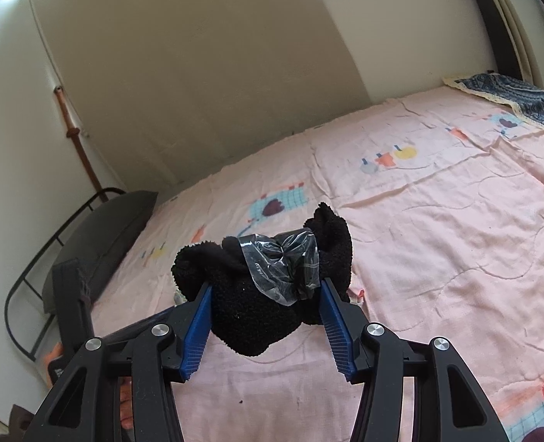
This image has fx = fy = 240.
Q1. I'd like the distance from the camera to pixel <196, 152>.
1: 47.3 cm 2: 92.7 cm
A1. 2

Q2. Tell me which of pixel <244, 412> and pixel <73, 228> is more distant from the lens.
1: pixel <73, 228> 2: pixel <244, 412>
A2. 1

Q3. What distance separates pixel <219, 128> from the camera?
1: 149.0 cm 2: 85.1 cm 3: 48.6 cm
A3. 2

